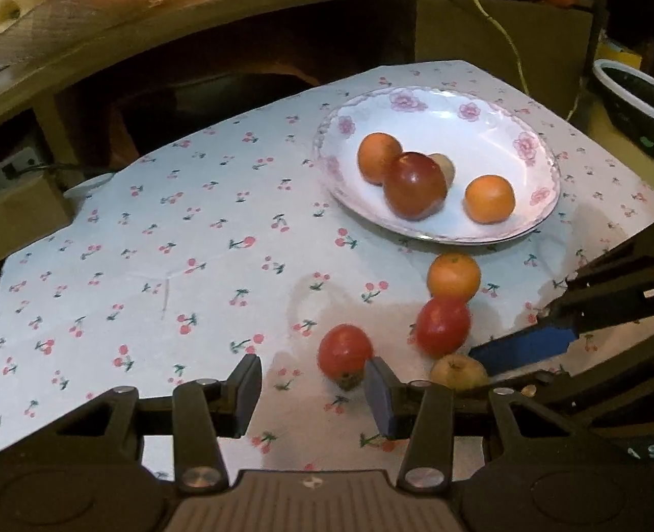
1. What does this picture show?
Black robotic grippers reach over a cloth-covered table where several fruits lie, some of them on a white plate with pink flowers.
2. How far is the spot at x=347, y=163 from me, looking through this camera? In metres, please.
roughly 0.272 m
3. Distance from the tray at x=53, y=24 to the white flowered plate at x=503, y=125? In metres, please.
roughly 0.367 m
4. Camera distance of the small yellow-green fruit at x=459, y=371? In metres, please.
roughly 0.164 m
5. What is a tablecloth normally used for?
It is used to cover and protect a table.
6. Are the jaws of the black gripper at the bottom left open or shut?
They are open.
